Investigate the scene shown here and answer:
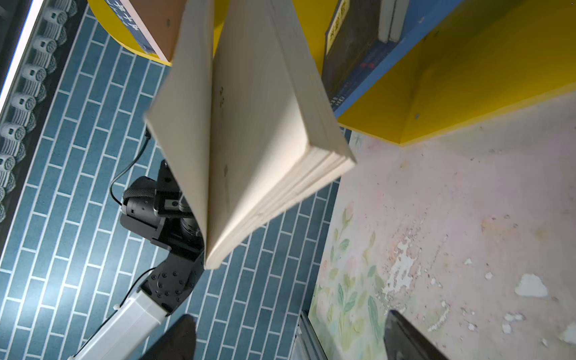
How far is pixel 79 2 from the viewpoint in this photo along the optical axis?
655 millimetres

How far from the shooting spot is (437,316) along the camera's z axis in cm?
24.4

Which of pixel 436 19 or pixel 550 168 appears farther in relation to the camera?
pixel 550 168

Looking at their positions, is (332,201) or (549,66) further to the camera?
(332,201)

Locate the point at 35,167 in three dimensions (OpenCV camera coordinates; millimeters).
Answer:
(-672, -31, 599)

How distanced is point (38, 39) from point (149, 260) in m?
0.634

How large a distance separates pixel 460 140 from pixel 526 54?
9.2 centimetres

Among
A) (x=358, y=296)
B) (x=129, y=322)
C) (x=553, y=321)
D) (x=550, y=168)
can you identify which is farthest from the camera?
(x=358, y=296)

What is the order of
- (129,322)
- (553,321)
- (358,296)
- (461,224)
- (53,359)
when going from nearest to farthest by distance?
(553,321)
(461,224)
(129,322)
(358,296)
(53,359)

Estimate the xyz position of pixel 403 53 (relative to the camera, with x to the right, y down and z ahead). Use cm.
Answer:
(10.0, -10.2, 20.5)

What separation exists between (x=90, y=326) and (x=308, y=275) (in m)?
0.613

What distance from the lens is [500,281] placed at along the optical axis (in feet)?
0.650

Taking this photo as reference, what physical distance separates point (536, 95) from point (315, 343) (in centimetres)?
55.0

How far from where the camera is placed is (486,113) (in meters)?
0.256

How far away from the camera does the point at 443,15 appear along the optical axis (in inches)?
6.45

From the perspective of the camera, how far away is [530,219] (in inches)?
7.54

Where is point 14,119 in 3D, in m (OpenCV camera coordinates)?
(-0.722, -0.150, 0.602)

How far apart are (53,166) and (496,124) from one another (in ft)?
3.034

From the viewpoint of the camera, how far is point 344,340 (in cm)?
40.6

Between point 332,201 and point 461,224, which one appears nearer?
point 461,224

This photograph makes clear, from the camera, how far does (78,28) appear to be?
64.8cm

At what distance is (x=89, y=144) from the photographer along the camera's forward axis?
62.4cm

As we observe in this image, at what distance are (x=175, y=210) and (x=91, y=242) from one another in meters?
0.578
